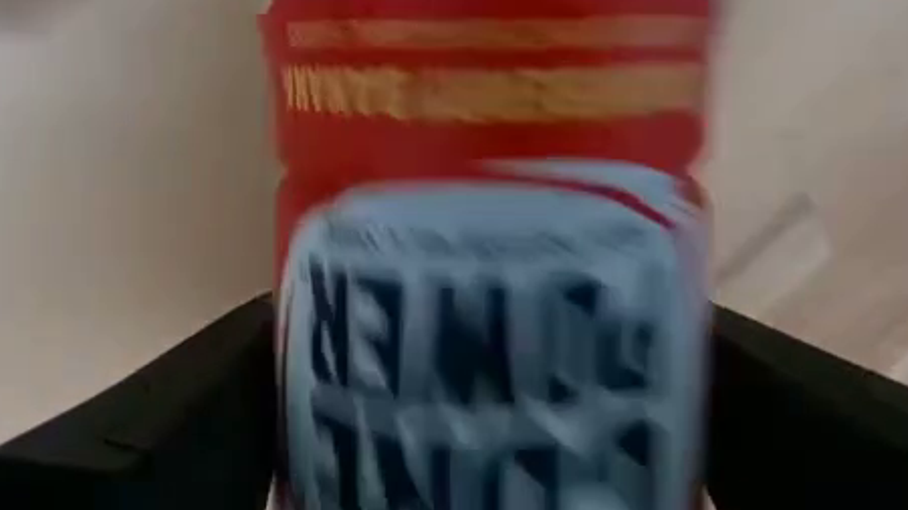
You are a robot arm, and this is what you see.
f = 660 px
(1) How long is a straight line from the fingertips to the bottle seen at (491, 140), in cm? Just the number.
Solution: 5.2
